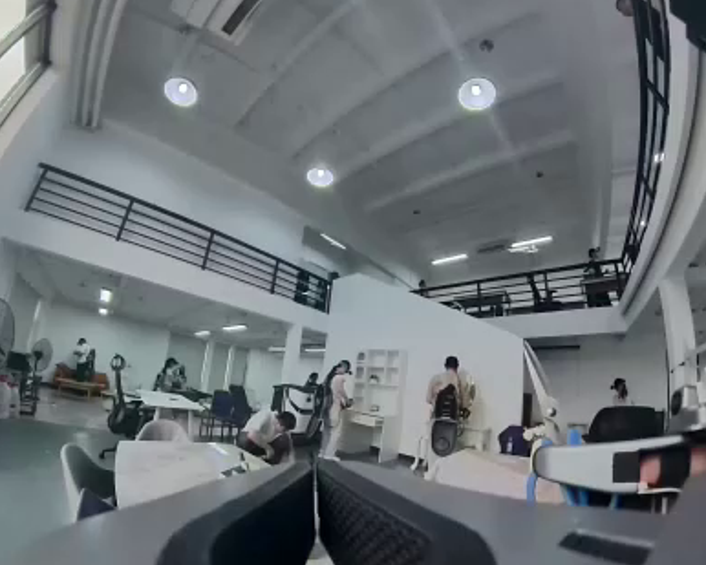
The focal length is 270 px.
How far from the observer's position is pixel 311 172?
193.11 inches

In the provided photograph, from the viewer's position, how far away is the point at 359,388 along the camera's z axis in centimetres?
471.6

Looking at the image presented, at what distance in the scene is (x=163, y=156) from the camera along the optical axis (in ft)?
13.045

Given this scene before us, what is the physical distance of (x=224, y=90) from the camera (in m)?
4.095

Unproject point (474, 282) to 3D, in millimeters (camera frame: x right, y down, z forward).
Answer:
(2484, -35, 5564)

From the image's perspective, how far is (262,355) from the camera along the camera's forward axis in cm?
789.5

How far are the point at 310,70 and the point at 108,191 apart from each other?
12.183 feet

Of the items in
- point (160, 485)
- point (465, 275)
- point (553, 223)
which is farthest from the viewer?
point (465, 275)

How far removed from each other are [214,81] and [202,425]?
5.960 m

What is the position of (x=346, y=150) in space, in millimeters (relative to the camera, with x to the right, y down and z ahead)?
(-79, -2756, 5602)

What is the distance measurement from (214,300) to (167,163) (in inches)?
102.48

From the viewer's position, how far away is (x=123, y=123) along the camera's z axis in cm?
340.3

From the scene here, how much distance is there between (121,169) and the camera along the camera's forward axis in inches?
134.23

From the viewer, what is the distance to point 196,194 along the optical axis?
4.350 m

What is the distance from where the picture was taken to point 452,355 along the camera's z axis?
410.4 cm

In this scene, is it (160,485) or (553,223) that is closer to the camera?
(160,485)

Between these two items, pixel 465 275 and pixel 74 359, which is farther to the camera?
pixel 465 275

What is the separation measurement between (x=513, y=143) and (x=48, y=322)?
1119.9cm

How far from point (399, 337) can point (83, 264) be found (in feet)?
16.567

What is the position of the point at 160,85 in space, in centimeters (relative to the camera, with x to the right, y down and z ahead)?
(-315.7, -361.2, 363.6)

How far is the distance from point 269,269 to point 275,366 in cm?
397.0

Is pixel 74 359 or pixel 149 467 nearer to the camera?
pixel 149 467

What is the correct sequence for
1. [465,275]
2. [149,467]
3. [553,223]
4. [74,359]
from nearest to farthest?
[149,467]
[74,359]
[553,223]
[465,275]
